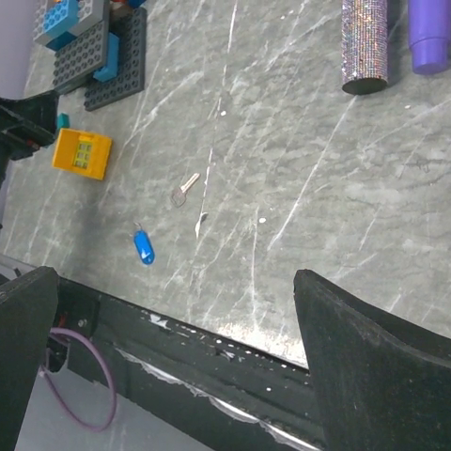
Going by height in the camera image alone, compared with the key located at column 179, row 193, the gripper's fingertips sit lower.
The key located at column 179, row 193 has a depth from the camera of 520 millimeters.
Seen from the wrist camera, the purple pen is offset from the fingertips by 197 millimeters right.
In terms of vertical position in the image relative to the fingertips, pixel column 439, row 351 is further down.
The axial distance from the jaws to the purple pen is 237 millimeters.
